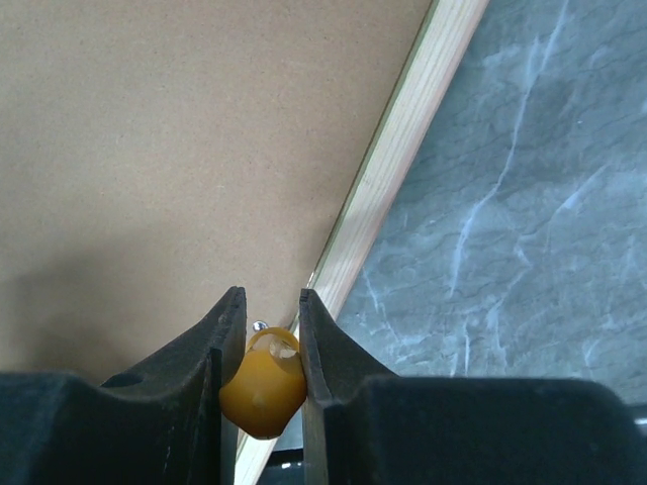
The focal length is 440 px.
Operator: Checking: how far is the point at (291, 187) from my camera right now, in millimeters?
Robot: 187 mm
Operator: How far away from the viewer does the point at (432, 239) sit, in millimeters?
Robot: 200 mm
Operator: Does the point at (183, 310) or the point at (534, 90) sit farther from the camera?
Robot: the point at (183, 310)
